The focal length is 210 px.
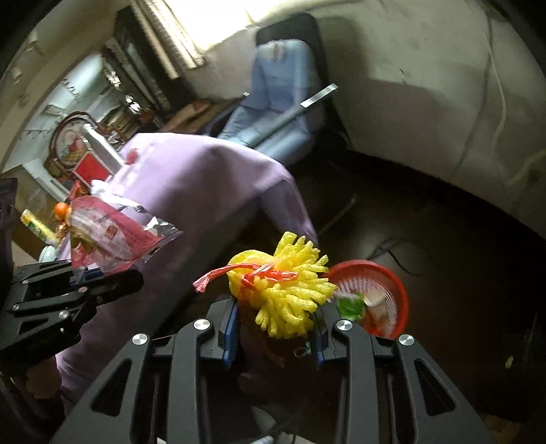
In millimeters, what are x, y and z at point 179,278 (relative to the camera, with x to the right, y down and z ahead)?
(-121, 59, 245)

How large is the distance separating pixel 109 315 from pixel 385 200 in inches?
43.49

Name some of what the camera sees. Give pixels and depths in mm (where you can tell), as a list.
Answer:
- mesh (283,290)
- bin (392,283): 374 mm

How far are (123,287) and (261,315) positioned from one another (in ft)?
0.348

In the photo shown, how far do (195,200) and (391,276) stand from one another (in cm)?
38.1

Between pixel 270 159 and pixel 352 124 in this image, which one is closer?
pixel 270 159

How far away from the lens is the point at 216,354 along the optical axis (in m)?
0.066

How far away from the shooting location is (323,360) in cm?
6.3

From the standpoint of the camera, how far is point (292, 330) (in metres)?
0.076

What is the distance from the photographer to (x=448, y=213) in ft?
2.455

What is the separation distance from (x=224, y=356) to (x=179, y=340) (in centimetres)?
1.8

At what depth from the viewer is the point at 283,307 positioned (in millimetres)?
78

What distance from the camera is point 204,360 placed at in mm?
64

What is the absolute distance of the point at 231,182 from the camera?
23.0 centimetres

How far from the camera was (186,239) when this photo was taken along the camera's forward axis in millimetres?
231

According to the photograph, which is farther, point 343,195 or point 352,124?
point 343,195

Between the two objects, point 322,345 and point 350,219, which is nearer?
point 322,345

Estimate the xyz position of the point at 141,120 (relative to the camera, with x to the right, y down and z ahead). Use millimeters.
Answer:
(-2101, -1774, 2493)
